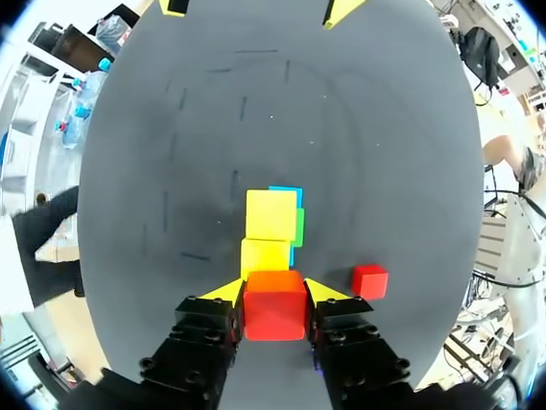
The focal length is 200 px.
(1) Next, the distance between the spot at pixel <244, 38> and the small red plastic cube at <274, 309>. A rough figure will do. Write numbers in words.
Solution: Thirty-one centimetres.
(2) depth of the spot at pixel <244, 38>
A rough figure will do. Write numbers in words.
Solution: Twenty-one centimetres.
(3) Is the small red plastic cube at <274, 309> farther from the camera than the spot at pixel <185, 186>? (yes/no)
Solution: No.
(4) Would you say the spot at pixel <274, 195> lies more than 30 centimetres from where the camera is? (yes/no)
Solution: No.
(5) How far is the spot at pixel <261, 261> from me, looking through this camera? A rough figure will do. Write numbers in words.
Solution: Twelve centimetres.
